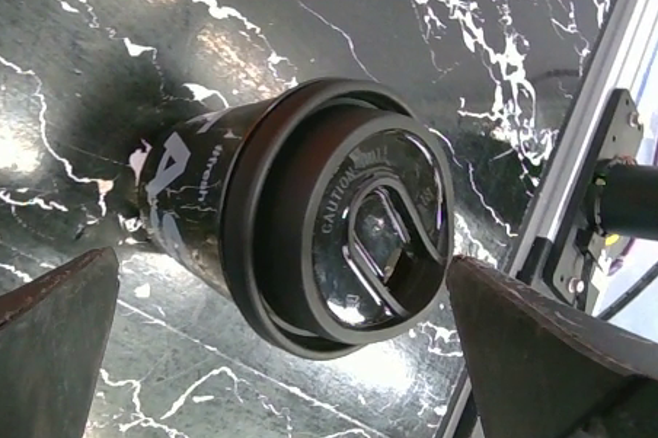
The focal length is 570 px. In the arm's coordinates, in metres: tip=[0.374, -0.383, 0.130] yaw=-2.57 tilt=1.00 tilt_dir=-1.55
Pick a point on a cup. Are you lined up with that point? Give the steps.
Cup: at (306, 201)
Going straight down, the gripper lands at: (276, 264)
Error right in the picture ≈ 0.005 m
Error up in the picture ≈ 0.017 m
Picture right, in the arm's axes = (cos(yaw), sin(yaw)) = (cos(-2.57), sin(-2.57)) = (-0.841, -0.541)
Picture up, in the arm's axes = (-sin(yaw), cos(yaw)) = (0.541, -0.841)
Move = error right × picture right + error up × picture up = 0.005 × (-0.841, -0.541) + 0.017 × (0.541, -0.841) = (0.005, -0.017) m
Goal = tip + move = (0.374, -0.383) + (0.005, -0.017) = (0.379, -0.400) m
Distance to move = √(0.005² + (-0.017)²) = 0.018 m
Lined up (within 0.02 m)? 0.018 < 0.02, so yes
